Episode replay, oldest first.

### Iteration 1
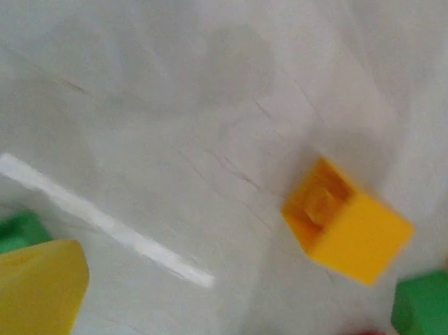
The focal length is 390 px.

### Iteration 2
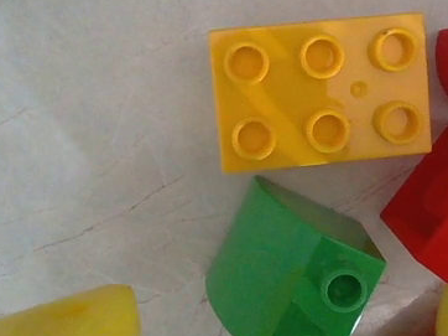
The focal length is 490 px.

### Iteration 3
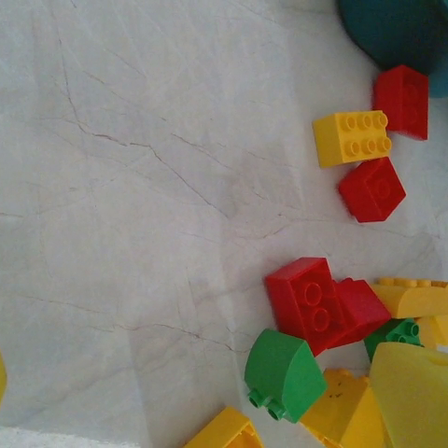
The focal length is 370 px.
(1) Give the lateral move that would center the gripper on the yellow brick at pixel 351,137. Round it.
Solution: Right 0.11m
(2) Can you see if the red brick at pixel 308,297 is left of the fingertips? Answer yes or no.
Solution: No
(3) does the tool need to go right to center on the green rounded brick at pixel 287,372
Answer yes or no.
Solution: Yes
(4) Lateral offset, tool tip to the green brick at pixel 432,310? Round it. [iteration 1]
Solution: Right 0.08m
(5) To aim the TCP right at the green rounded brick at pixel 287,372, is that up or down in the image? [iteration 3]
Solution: Down
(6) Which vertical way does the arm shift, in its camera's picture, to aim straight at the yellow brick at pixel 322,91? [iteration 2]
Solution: Up
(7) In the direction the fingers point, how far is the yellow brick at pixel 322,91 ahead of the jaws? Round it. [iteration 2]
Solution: 0.03m
